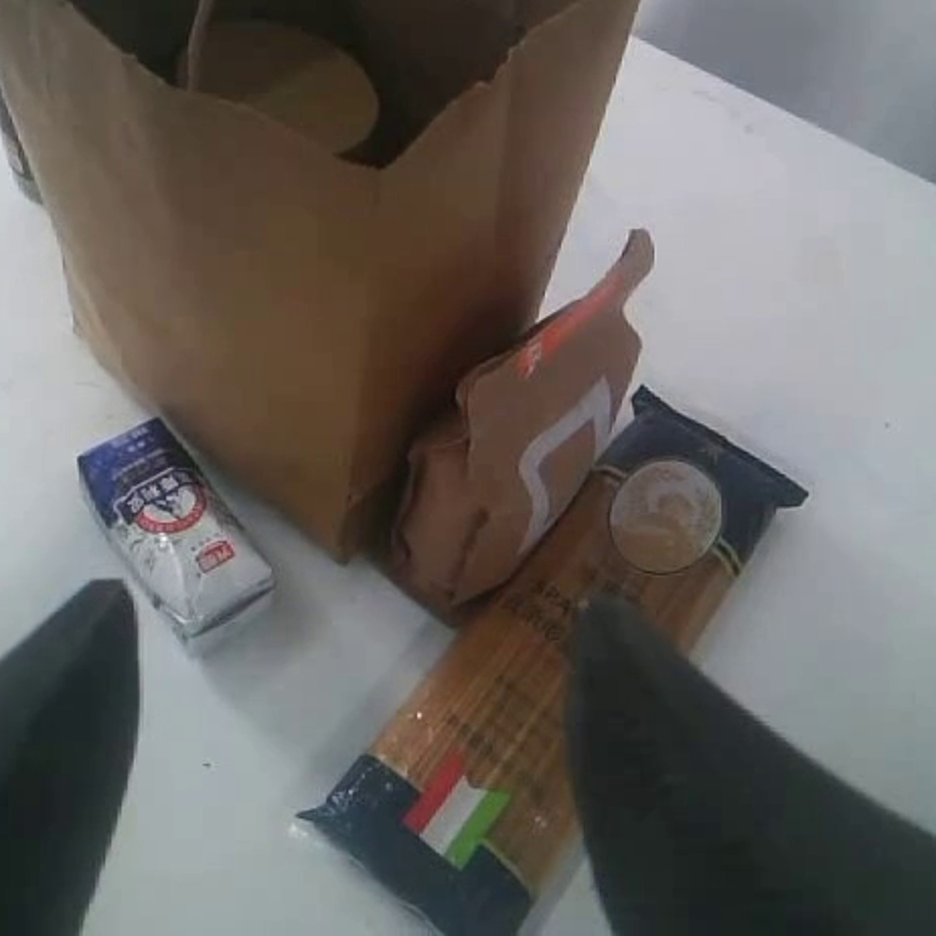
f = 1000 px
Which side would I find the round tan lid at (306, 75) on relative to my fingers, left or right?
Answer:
left
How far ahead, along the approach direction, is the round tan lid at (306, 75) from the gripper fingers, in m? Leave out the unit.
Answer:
0.378
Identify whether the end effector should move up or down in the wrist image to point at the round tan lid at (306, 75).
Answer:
up
